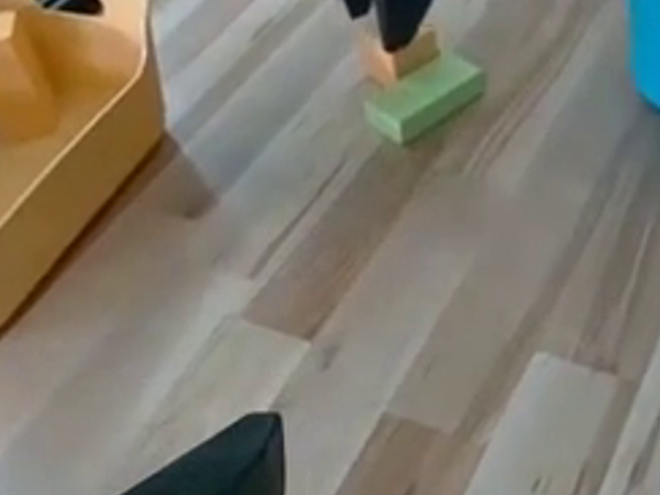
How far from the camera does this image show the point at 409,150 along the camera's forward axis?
1.488 feet

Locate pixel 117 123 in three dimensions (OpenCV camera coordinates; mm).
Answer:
(-103, -60, 445)

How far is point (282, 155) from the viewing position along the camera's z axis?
1.531 ft

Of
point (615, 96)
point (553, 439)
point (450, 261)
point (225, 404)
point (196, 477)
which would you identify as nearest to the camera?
point (196, 477)

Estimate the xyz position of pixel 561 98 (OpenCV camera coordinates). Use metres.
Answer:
(0.123, -0.079, 0.462)

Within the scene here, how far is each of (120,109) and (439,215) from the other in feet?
0.536

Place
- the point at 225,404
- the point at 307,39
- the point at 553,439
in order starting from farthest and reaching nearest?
the point at 307,39 → the point at 225,404 → the point at 553,439

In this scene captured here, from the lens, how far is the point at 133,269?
0.425 metres

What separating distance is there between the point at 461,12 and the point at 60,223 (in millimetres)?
269

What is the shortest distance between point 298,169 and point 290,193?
0.019m

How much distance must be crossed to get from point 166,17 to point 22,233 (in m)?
0.235

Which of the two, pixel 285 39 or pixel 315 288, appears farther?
pixel 285 39

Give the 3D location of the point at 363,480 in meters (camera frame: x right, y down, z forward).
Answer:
(0.013, 0.087, 0.323)

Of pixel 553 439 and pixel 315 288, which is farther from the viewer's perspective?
pixel 315 288

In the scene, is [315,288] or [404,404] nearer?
[404,404]

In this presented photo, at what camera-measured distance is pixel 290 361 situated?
0.370 m

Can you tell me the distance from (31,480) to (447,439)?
0.541 ft

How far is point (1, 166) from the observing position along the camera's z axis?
1.615 ft

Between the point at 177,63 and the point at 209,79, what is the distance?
3.0 centimetres

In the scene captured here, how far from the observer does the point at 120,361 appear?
0.386m

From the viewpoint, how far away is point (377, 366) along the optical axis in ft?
1.179

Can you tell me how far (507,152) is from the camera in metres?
0.440

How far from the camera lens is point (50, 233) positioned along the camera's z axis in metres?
0.418
